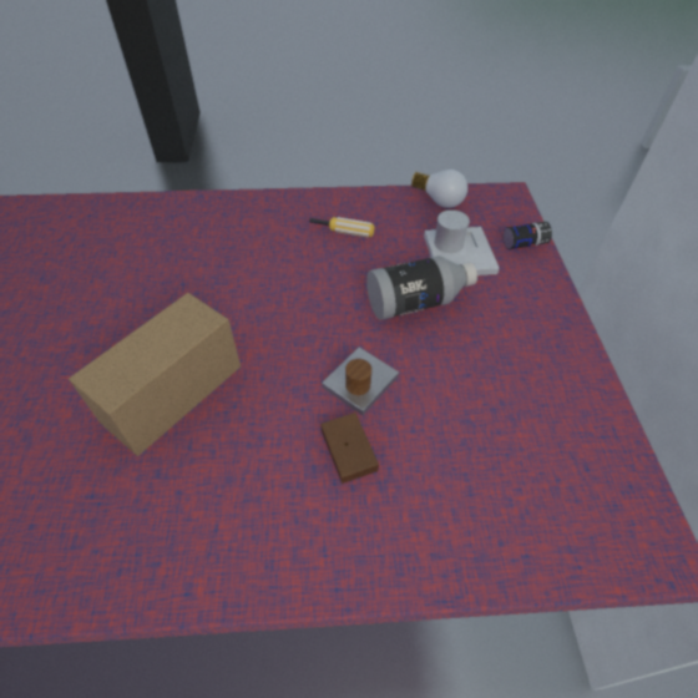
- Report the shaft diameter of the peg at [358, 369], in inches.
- 1.2 inches
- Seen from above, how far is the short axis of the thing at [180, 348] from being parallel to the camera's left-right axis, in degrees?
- 37°
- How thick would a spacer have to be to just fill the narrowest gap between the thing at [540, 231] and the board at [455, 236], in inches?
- 1.1 inches
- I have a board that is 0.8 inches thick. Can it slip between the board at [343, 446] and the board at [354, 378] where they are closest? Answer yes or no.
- no
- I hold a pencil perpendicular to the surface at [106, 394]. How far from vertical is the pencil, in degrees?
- 0°
